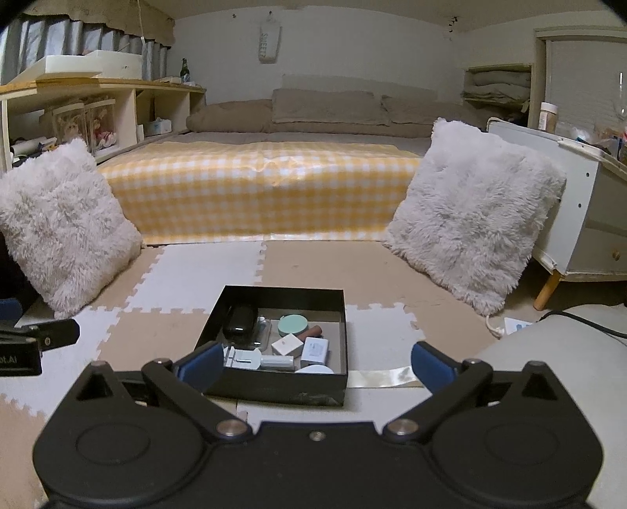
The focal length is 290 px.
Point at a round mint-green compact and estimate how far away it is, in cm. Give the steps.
Position in the image: (292, 324)
Edges: (277, 326), (307, 323)
Span in pixels = sqrt((307 - 277)**2 + (326 - 323)**2) = 30 px
Physical span ~ 5.0 cm
Distance = focal length * physical span / span in pixels = 290 * 5.0 / 30 = 48.3 cm
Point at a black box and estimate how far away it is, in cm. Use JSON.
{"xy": [321, 306], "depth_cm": 48.1}
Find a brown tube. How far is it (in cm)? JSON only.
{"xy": [316, 331], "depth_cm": 45.3}
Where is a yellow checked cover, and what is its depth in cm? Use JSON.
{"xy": [201, 191], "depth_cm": 65.3}
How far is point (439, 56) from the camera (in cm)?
163.9
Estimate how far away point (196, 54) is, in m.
1.515
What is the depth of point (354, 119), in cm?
159.7
